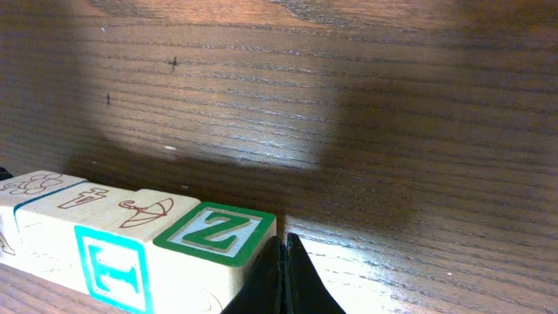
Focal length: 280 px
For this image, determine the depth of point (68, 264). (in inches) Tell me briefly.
Depth: 3.8in.
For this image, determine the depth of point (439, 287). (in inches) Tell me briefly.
Depth: 3.9in.
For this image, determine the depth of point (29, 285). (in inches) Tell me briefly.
Depth: 6.3in.
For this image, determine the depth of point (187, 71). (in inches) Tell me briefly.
Depth: 4.5in.
